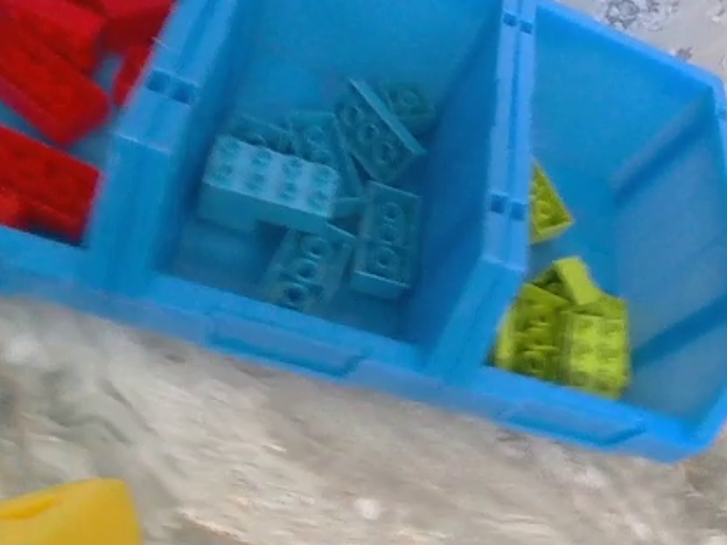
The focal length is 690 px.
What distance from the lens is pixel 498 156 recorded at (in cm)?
32.7

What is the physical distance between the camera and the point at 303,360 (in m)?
0.329

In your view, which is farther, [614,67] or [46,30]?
[614,67]

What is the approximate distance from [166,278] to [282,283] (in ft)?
0.229

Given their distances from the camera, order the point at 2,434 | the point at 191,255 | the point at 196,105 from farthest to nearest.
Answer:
the point at 191,255
the point at 2,434
the point at 196,105

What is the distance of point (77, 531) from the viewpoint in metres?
0.085

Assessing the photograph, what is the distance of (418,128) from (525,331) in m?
0.150

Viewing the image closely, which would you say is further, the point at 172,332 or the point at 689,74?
the point at 689,74

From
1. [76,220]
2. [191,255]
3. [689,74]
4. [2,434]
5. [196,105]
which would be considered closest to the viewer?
[196,105]

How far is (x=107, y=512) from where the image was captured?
92 mm

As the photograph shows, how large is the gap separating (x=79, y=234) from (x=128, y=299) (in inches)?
2.50

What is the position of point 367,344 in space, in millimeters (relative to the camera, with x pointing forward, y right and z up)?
(319, 3, -33)

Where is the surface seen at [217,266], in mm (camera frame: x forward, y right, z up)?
(373, -76, 3)

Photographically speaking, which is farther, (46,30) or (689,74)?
(689,74)

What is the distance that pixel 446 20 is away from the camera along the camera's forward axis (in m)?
0.414

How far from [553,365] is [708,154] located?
0.552ft

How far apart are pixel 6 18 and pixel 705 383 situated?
420 mm

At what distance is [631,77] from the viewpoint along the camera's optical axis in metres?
0.429

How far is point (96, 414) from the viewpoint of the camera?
32.5 cm

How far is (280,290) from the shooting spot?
35.7 centimetres

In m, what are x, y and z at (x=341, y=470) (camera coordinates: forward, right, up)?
(0.345, -0.010, -0.098)

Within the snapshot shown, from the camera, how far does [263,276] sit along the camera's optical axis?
0.374 m

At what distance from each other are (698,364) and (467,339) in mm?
148
